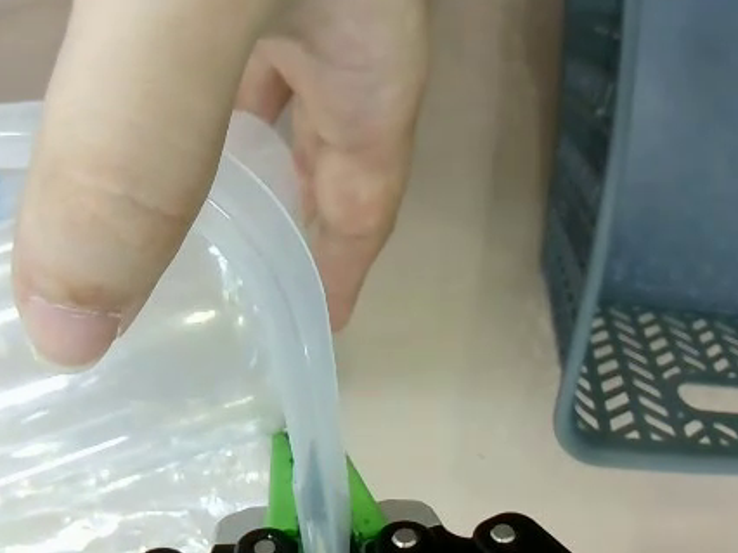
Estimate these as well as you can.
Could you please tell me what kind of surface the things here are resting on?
A plain, pale cream surface
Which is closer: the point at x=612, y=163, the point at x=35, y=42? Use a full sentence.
Of the point at x=35, y=42 and the point at x=612, y=163, the one nearer the lens is the point at x=612, y=163.
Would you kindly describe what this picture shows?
A hand is holding the rim of a clear plastic container that sits between green gripper fingertips, with a blue-grey lattice basket to the right.
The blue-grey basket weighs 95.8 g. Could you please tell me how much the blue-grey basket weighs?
The blue-grey basket weighs 95.8 g.
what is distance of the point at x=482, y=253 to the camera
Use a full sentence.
In this image, the depth of the point at x=482, y=253 is roughly 317 mm.
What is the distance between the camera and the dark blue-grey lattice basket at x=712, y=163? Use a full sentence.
The dark blue-grey lattice basket at x=712, y=163 sits 284 mm from the camera.
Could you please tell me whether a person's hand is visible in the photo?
Yes, a hand is visible.
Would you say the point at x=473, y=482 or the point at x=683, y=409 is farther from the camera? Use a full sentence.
Comparing the point at x=683, y=409 and the point at x=473, y=482, the more distant object is the point at x=473, y=482.
